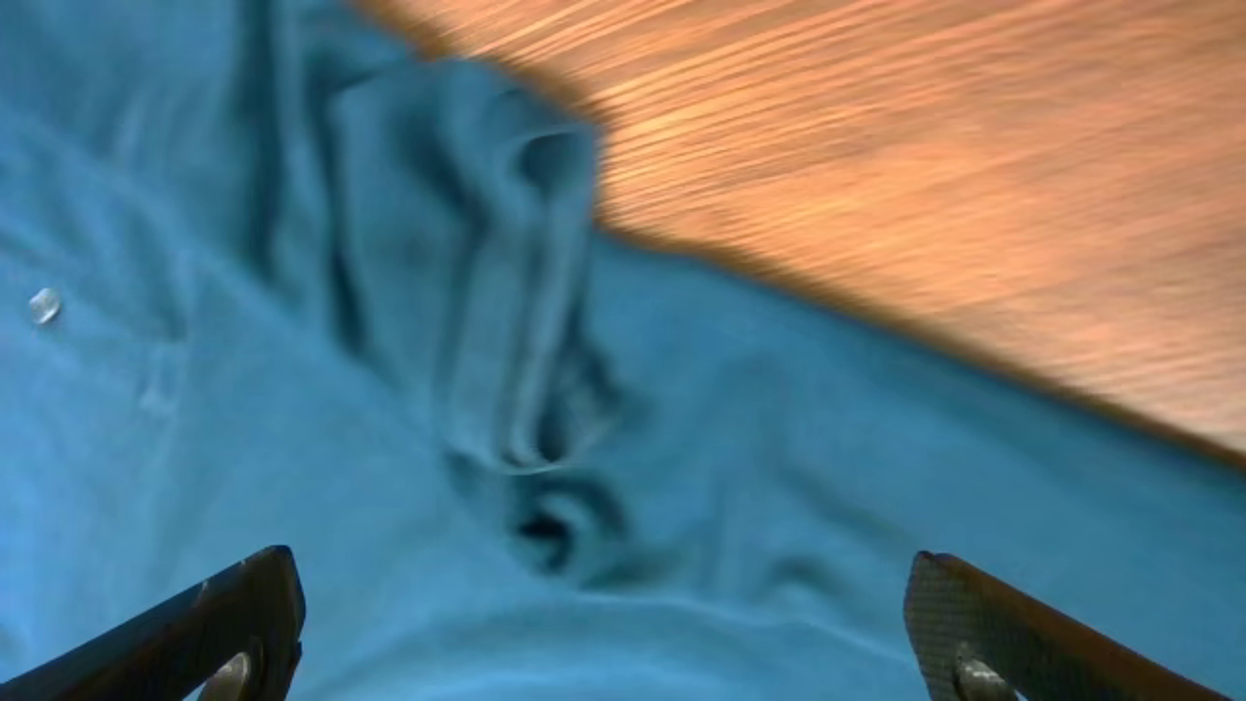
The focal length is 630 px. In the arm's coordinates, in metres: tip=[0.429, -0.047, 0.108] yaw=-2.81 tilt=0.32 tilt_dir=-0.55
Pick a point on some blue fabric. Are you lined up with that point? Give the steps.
Blue fabric: at (604, 470)
Spot straight below the gripper: (692, 391)
Error right in the picture ≈ -0.029 m
Error up in the picture ≈ -0.030 m
Picture right, in the arm's axes = (cos(yaw), sin(yaw)) = (cos(-2.81), sin(-2.81)) = (-0.946, -0.326)
Picture up, in the arm's axes = (-sin(yaw), cos(yaw)) = (0.326, -0.946)
Move = error right × picture right + error up × picture up = -0.029 × (-0.946, -0.326) + (-0.030) × (0.326, -0.946) = (0.018, 0.038) m
New position = tip + move = (0.429, -0.047) + (0.018, 0.038) = (0.447, -0.009) m
Length of the move = √(0.018² + 0.038²) = 0.042 m
Lined up (within 0.02 m)? 0.042 ≥ 0.02, so no
